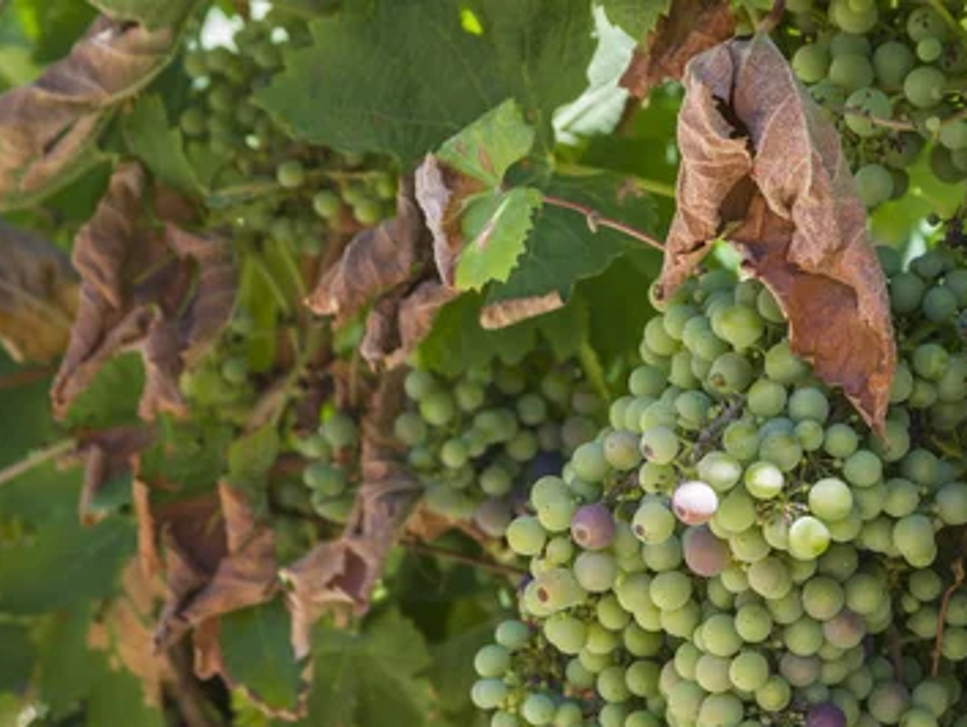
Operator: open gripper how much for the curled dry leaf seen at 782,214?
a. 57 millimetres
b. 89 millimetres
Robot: a
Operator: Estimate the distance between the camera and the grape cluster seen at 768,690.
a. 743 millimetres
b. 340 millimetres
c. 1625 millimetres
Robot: a
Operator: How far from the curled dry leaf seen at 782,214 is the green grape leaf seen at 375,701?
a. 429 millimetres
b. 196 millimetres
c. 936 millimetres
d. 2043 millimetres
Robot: a
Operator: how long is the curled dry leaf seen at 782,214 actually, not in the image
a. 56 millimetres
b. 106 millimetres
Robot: b
